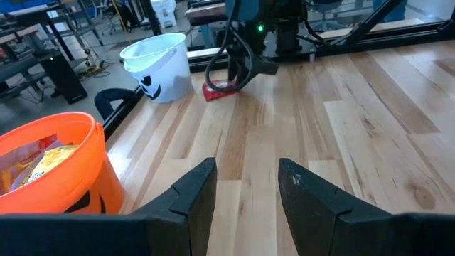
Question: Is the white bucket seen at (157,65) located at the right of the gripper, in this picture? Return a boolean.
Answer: False

